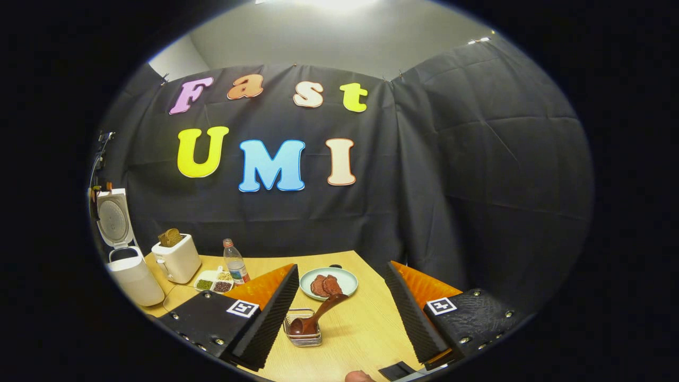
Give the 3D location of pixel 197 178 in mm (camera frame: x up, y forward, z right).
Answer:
(96, 674, -770)

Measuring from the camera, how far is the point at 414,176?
85.7cm

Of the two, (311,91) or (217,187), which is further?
(311,91)

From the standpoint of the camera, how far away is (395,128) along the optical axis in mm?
986

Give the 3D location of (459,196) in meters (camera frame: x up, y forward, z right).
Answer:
(-0.013, 0.660, 0.560)

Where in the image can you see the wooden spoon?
[311, 322]

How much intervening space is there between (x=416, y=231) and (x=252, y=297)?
0.86 metres

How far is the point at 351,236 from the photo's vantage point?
958mm

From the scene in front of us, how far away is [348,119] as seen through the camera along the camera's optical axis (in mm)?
963

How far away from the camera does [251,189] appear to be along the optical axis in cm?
79.3

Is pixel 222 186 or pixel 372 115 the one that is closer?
pixel 222 186

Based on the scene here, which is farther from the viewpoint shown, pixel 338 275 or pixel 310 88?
pixel 310 88

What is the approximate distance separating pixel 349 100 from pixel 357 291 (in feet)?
3.86

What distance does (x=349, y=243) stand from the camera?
0.95m

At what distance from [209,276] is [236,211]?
0.42 meters

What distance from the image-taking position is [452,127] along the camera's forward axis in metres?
0.67

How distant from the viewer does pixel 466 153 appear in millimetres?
618

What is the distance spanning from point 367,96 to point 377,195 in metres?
0.79

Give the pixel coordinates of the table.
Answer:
(365, 329)
